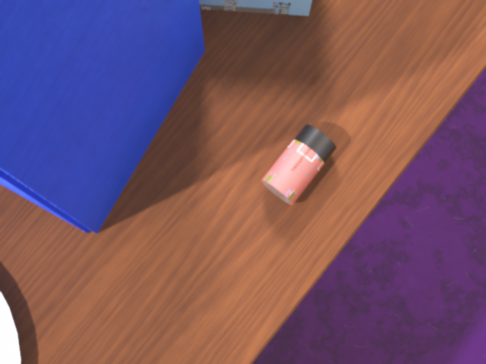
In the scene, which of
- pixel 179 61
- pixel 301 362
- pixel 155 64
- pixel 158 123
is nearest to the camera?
pixel 155 64

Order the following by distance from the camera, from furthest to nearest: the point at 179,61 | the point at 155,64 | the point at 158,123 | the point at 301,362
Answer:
the point at 301,362
the point at 158,123
the point at 179,61
the point at 155,64

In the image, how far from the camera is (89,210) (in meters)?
0.710

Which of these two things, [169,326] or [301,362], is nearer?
[169,326]

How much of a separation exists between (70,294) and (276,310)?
17.3 centimetres

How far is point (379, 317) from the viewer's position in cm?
170.8

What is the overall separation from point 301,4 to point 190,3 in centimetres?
15.2

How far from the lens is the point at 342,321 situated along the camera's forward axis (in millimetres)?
1707

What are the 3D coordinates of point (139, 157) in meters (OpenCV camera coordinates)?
(-0.088, -0.021, 0.785)

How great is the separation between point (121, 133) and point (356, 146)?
0.729 feet

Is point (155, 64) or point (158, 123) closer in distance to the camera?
point (155, 64)

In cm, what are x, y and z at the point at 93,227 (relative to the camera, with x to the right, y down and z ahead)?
(-12.2, 3.8, 76.0)

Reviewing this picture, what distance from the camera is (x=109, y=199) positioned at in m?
0.760

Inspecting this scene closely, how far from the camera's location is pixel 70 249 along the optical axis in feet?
2.569

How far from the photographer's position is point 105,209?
0.765 m

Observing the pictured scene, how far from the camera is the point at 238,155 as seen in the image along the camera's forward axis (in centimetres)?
79.6

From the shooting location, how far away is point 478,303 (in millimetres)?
1713

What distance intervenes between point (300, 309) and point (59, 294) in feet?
3.210

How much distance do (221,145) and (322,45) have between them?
0.126 metres

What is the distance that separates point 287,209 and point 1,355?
264mm

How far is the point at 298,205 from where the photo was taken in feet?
2.591

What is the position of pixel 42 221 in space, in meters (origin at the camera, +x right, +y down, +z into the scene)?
(-0.169, 0.033, 0.787)
